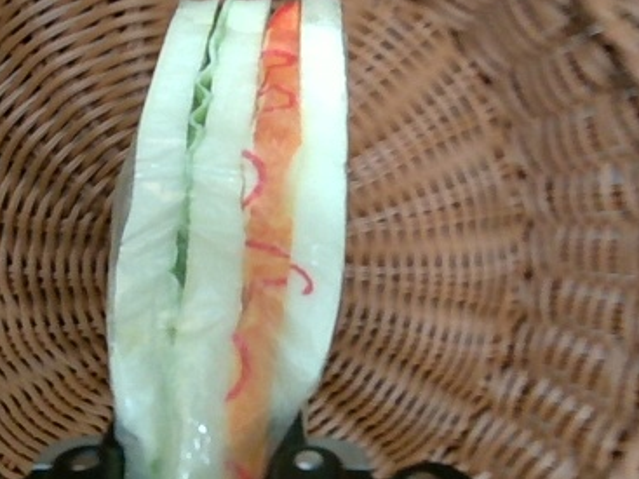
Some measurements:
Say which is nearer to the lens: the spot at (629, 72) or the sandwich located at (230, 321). sandwich located at (230, 321)
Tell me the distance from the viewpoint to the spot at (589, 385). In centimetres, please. 22.1
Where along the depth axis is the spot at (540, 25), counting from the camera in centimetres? 19.2
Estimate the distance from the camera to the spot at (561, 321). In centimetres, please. 22.9
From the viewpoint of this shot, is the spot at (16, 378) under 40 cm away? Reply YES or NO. YES
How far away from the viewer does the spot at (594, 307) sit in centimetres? 21.9
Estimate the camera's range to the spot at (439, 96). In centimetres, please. 22.0
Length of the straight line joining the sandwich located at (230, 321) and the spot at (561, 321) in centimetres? 14.0
